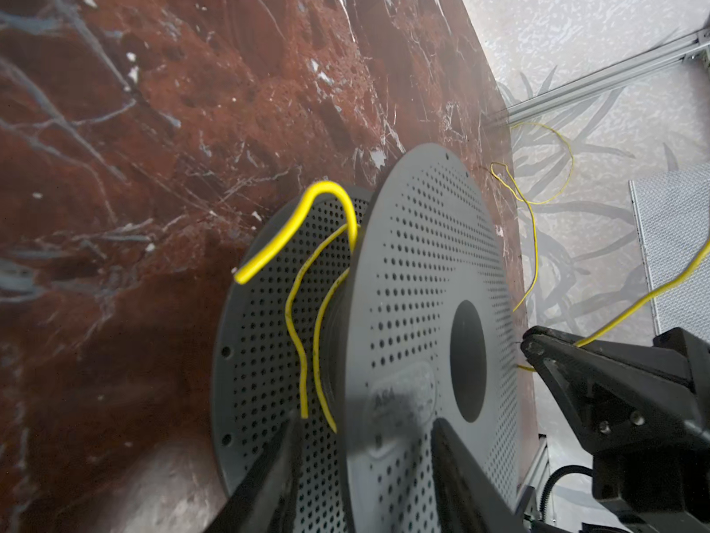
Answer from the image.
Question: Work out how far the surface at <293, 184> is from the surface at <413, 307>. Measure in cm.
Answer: ~9.1 cm

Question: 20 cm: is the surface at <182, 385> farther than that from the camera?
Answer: Nope.

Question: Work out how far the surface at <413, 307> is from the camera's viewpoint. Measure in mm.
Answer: Roughly 104 mm from the viewpoint.

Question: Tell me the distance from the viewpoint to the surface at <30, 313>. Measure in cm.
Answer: Maybe 8.1 cm.

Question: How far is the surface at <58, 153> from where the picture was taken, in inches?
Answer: Depth: 3.5 in.

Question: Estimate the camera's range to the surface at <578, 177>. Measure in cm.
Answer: I'd estimate 66.9 cm.

